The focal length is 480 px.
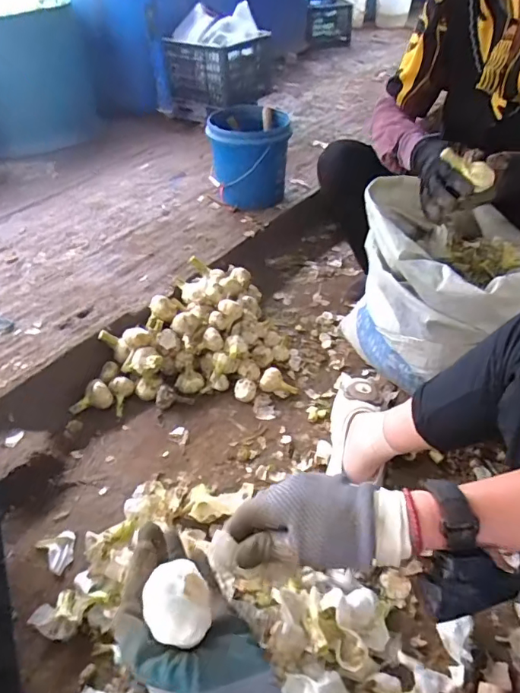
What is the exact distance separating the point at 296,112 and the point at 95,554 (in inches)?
79.60

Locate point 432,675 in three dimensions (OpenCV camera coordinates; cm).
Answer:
(22.3, 42.5, 61.8)

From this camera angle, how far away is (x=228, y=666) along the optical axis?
1.073 feet

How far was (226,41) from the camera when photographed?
69.03 inches

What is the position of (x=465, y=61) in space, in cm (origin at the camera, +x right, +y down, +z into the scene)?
(39.9, -55.3, 92.9)

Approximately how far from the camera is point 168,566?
1.135 ft

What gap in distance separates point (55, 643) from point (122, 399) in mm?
468

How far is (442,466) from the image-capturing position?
878mm

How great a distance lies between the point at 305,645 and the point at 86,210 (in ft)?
4.39

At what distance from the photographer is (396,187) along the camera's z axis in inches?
35.96

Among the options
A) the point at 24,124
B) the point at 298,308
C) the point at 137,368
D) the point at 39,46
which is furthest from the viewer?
the point at 24,124

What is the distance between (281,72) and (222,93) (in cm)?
79.1

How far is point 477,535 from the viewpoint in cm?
36.8

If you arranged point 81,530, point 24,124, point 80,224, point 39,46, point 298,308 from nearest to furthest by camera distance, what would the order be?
1. point 81,530
2. point 298,308
3. point 80,224
4. point 39,46
5. point 24,124

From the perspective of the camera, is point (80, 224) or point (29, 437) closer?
point (29, 437)

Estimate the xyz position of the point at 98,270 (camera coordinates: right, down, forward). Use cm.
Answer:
(-42.5, -19.9, 125.7)

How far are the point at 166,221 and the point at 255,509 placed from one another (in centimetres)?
114.4

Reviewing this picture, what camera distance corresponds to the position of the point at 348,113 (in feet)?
6.79

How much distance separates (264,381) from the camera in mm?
1031

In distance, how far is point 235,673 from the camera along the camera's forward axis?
0.32 metres

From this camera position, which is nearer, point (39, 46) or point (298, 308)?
point (298, 308)

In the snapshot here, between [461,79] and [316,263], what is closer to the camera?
[461,79]

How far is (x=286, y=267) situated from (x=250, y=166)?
0.31 metres
